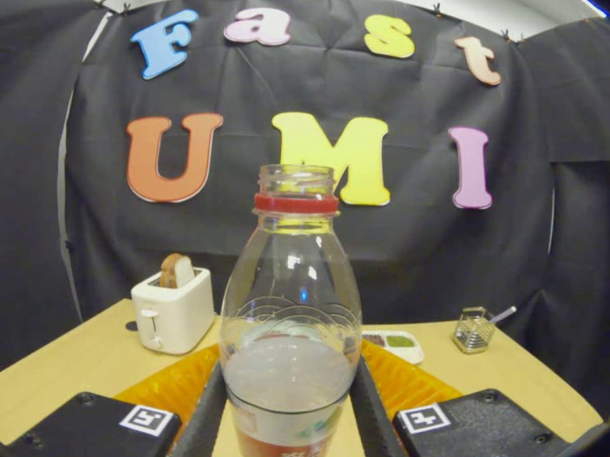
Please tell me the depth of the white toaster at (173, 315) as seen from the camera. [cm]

48 cm

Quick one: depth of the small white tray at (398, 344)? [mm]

585 mm

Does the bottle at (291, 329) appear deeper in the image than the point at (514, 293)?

no

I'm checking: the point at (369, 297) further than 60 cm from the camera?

yes

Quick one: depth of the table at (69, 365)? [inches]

14 in

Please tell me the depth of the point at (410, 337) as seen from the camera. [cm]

62 cm

